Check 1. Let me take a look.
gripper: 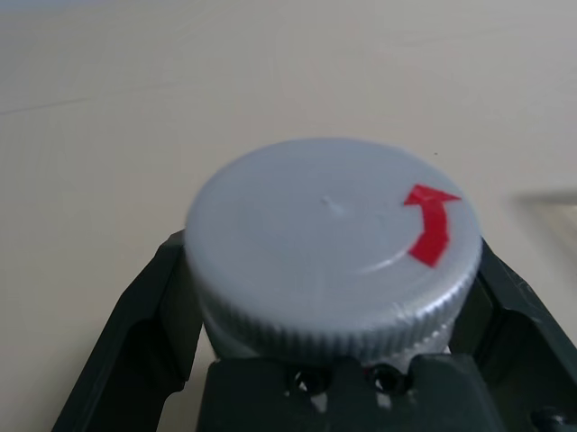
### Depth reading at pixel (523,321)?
7.2cm.

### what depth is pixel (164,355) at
8.5cm.

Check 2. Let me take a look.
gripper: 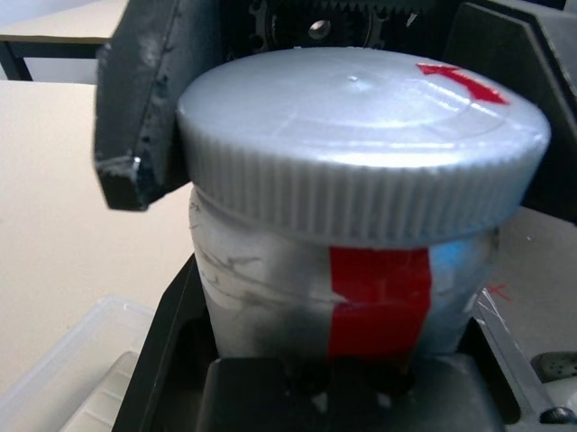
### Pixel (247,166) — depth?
4.8cm.

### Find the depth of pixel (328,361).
6.2cm.

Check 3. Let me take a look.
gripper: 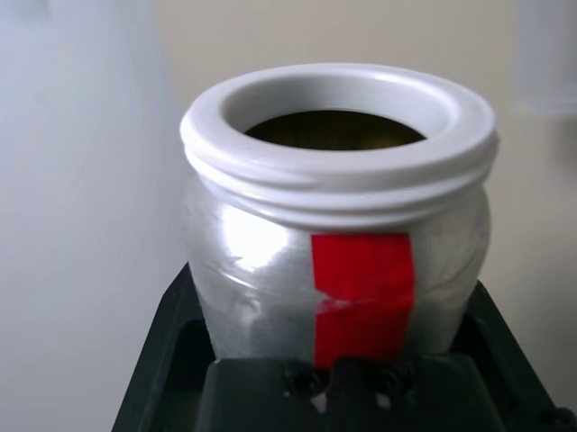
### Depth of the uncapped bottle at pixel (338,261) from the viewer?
5.7cm.

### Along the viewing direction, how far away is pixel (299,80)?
9.3cm.

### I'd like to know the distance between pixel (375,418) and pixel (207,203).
4.6cm.

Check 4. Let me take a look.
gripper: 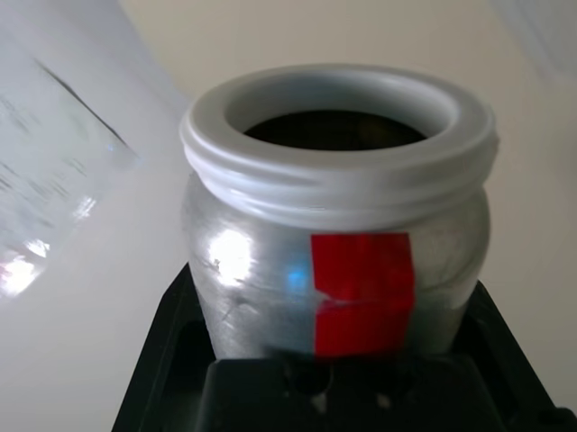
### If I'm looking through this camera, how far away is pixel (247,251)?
6.3cm.

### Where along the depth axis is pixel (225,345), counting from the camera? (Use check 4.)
7.5cm.

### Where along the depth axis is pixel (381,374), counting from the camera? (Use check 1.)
6.3cm.

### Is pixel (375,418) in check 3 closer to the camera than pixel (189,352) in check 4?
Yes.

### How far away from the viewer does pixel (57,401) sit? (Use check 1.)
15.1cm.

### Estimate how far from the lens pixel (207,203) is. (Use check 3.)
6.8cm.

